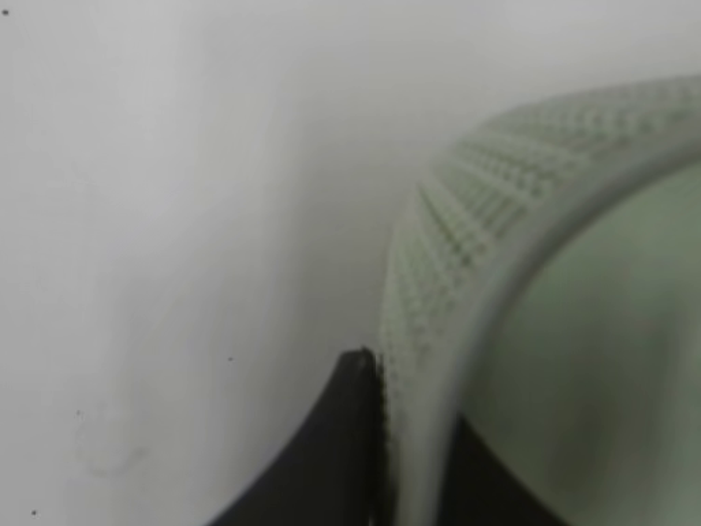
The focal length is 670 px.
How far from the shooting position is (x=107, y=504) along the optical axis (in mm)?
224

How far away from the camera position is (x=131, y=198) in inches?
7.85

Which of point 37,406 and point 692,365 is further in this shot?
point 37,406

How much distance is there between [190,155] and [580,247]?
0.11 meters

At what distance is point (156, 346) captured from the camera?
0.697ft

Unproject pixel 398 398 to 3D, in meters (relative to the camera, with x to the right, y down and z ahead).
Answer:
(0.007, 0.020, 0.102)

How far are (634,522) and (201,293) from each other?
139mm

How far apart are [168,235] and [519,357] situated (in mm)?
108

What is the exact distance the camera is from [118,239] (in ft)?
0.66

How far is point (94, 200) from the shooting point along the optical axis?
0.650ft

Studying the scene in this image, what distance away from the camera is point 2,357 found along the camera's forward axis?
0.680 ft

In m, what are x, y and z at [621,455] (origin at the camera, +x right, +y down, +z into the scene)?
(0.073, 0.052, 0.184)

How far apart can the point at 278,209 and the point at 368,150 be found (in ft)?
0.11

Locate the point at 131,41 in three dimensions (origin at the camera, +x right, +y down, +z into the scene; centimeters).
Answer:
(-6.1, -6.2, 18.8)

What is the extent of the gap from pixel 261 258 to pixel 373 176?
0.141 feet

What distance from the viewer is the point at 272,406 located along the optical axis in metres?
0.22

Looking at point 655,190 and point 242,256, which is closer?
point 655,190

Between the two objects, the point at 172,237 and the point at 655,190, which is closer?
the point at 655,190

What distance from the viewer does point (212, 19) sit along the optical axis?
0.19 m

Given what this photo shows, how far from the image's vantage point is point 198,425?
0.726 ft

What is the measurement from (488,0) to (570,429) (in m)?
0.13
